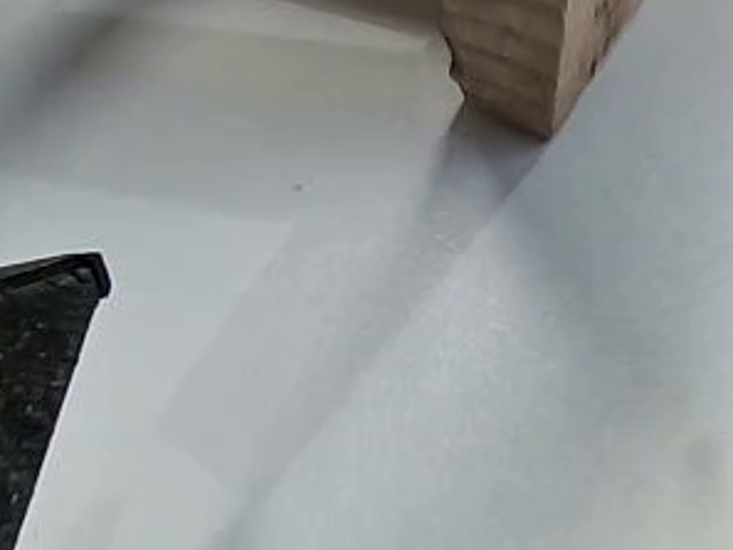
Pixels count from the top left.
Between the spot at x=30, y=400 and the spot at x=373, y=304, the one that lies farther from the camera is the spot at x=373, y=304.
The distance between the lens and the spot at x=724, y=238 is 5.2 in.
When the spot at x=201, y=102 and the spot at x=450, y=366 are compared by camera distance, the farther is the spot at x=201, y=102.
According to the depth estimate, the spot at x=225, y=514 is 5.2 in from the camera.
